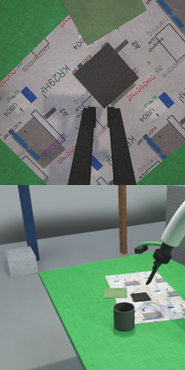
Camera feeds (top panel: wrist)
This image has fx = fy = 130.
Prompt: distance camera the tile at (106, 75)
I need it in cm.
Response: 20.8 centimeters, roughly.

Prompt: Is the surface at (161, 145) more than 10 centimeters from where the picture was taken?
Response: yes

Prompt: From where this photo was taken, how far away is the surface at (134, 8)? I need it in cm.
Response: Approximately 20.1 centimeters.

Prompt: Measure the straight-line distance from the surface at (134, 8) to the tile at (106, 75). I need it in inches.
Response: They're about 4.5 inches apart.

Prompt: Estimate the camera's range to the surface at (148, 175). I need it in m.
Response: It's about 0.225 meters away.

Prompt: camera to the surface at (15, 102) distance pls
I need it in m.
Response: It's about 0.227 meters away.

